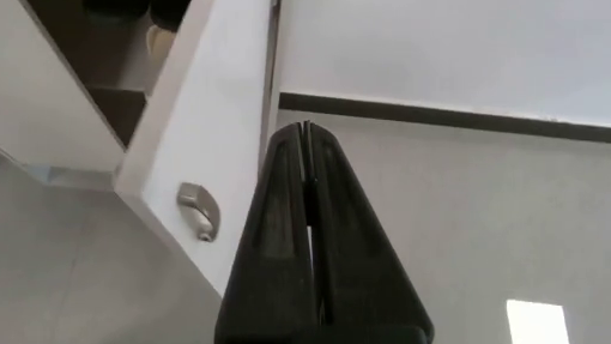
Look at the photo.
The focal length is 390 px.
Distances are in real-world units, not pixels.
From the spot at (457, 300), how far is the spot at (100, 201)?

Approximately 1022 millimeters

What's the distance to the spot at (103, 211) from the camera position?

Approximately 1056 millimeters

Need depth of the spot at (457, 300) from the camera.

Approximately 1108 millimeters

Tell me the distance from the camera to the spot at (100, 201).

Approximately 1062 millimeters

i need the depth for the spot at (406, 152)

Approximately 1217 millimeters

Tell me the distance from the camera to the spot at (507, 279).

Approximately 1143 millimeters

